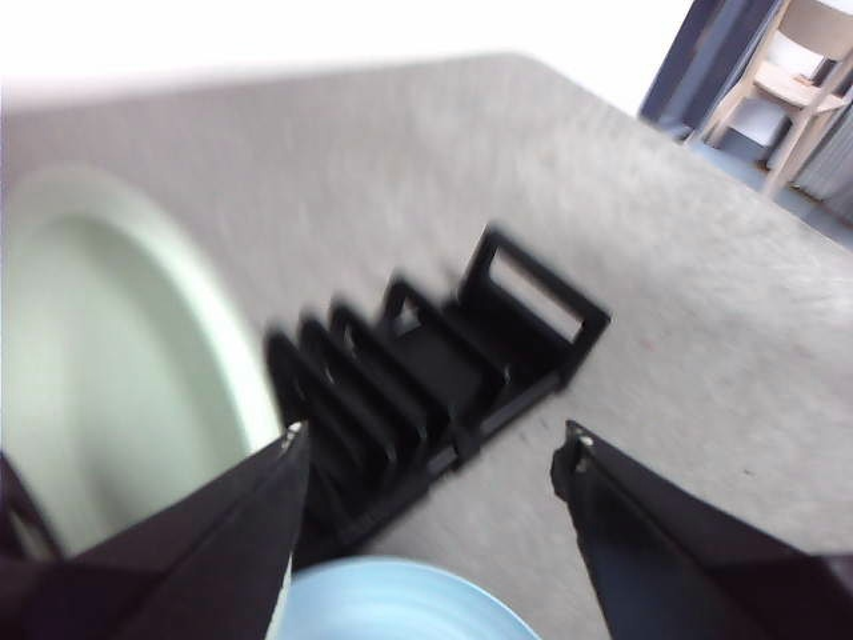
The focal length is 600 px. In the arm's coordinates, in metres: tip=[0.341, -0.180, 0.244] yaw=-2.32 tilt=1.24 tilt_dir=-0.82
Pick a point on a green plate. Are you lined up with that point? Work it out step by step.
Green plate: pixel (107, 372)
Going straight down, the gripper lands: below the picture
Gap right in the picture ≈ -0.125 m
Gap up in the picture ≈ 0.115 m
Picture right, in the arm's axes = (cos(yaw), sin(yaw)) = (cos(-2.32), sin(-2.32)) = (-0.681, -0.732)
Picture up, in the arm's axes = (-sin(yaw), cos(yaw)) = (0.732, -0.681)
Move = gap right * picture right + gap up * picture up = -0.125 * (-0.681, -0.732) + 0.115 * (0.732, -0.681) = (0.169, 0.013) m
New position = tip + move = (0.341, -0.180) + (0.169, 0.013) = (0.510, -0.167) m
Length of the move = sqrt(0.169^2 + 0.013^2) = 0.169 m
Lined up (within 0.02 m)? 0.169 >= 0.02, so no
